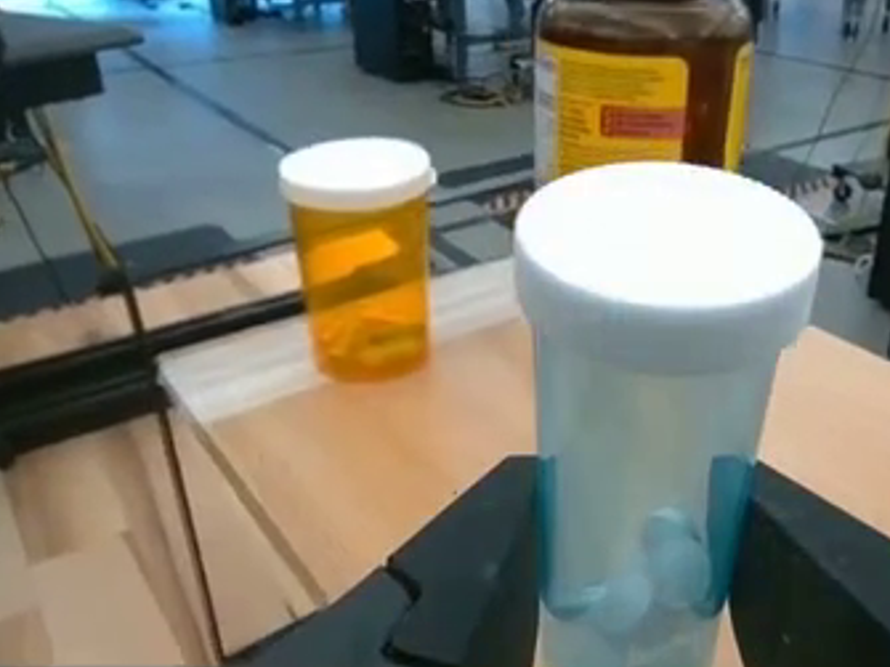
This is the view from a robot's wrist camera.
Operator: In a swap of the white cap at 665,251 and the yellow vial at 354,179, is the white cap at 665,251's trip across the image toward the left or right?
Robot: left
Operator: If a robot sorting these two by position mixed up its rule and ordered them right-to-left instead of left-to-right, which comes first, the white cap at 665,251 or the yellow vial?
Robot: the white cap
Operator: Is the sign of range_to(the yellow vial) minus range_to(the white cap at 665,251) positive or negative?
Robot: positive
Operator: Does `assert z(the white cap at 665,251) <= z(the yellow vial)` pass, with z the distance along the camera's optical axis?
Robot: yes
